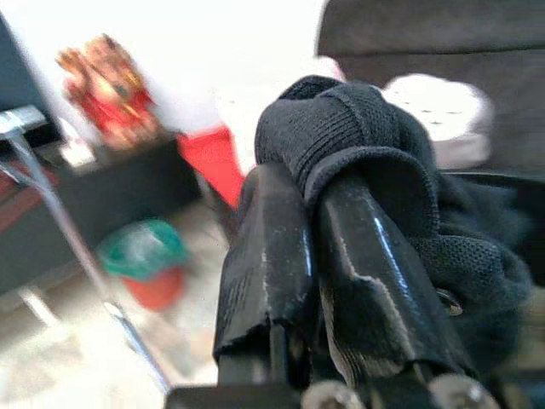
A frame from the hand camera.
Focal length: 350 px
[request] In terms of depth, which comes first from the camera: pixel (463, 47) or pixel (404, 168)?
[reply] pixel (404, 168)
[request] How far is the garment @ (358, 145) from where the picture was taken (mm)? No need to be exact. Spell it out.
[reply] eighty-three millimetres
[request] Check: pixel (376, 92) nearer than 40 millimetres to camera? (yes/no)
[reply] no
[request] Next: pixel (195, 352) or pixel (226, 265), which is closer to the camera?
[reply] pixel (226, 265)
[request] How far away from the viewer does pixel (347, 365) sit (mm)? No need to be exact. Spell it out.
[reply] sixty-five millimetres
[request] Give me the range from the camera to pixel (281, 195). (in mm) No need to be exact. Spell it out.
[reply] seventy millimetres
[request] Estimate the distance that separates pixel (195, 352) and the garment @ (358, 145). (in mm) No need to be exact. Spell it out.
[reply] one thousand one hundred twenty-two millimetres
